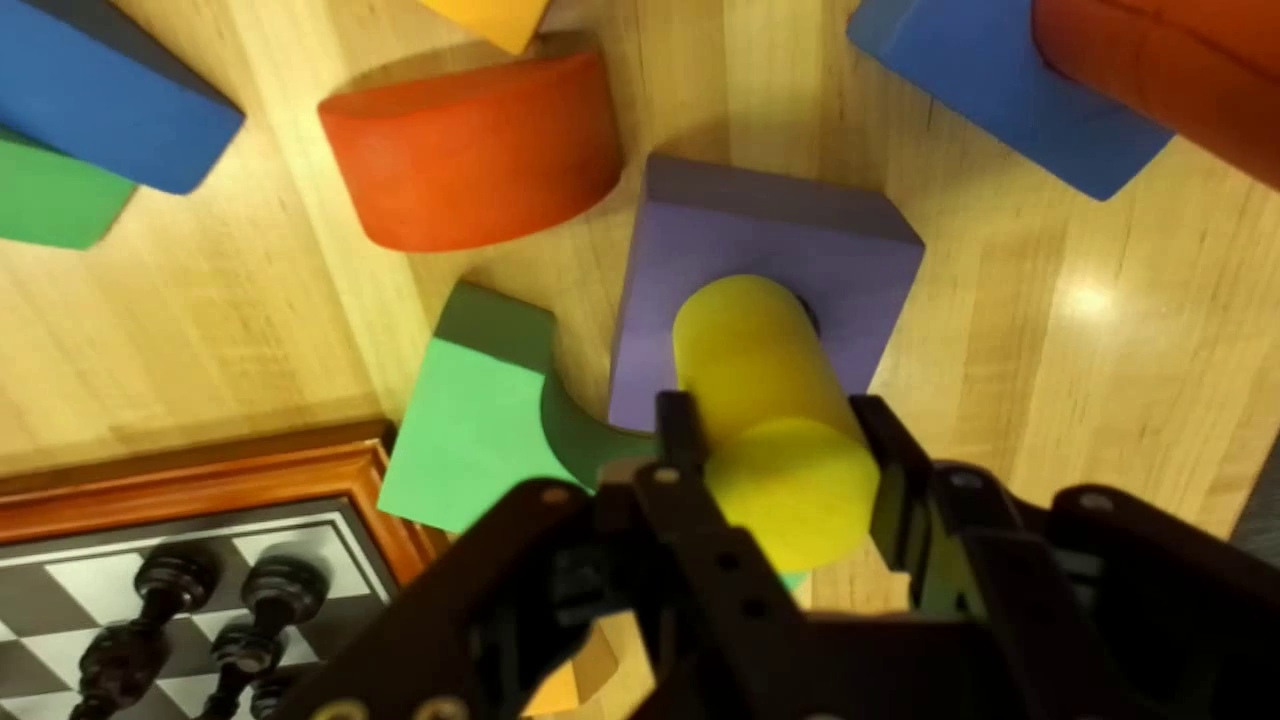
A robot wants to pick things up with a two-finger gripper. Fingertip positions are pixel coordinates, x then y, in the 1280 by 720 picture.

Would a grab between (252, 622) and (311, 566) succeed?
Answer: Yes

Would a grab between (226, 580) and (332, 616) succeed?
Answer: Yes

